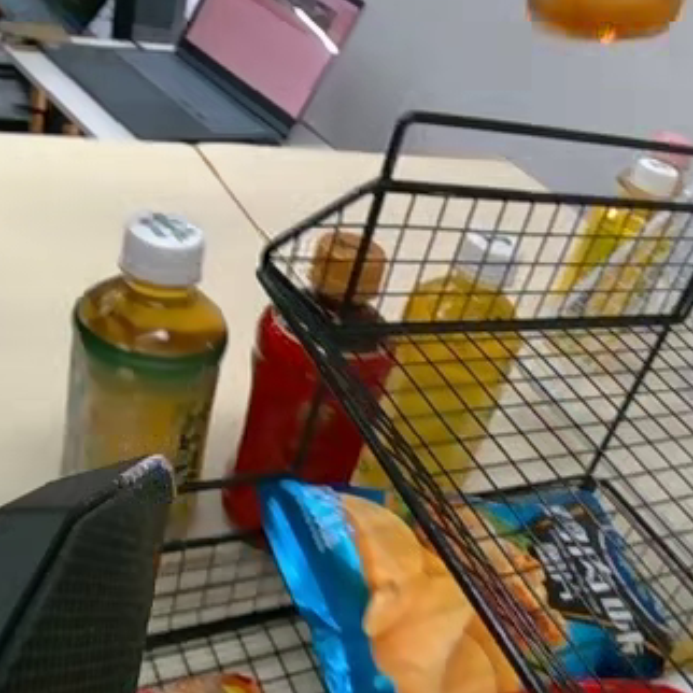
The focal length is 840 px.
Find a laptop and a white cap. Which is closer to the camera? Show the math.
Laptop: pixel (261, 39), depth ≈ 123.2 cm
White cap: pixel (162, 248), depth ≈ 29.8 cm
Compare the depths: 29.8 < 123.2
Closer to the camera: white cap
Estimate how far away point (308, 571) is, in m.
0.309
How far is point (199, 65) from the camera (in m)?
1.295
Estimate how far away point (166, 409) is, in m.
0.323
